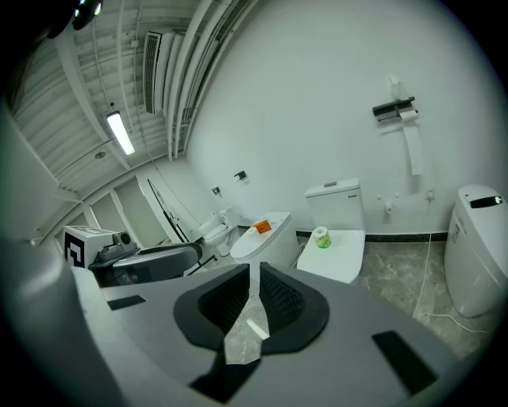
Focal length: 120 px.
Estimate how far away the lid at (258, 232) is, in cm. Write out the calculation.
True size ≈ 17.9 cm
Edges: (253, 227), (268, 242)
Size in the image = sqrt((268 - 253)^2 + (242 - 227)^2) = 21 px
Distance = focal length * true size / size in the image = 120 * 17.9 / 21 = 102.3 cm
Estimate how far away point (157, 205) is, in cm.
272.5
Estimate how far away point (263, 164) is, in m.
1.412
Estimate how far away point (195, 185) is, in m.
3.314
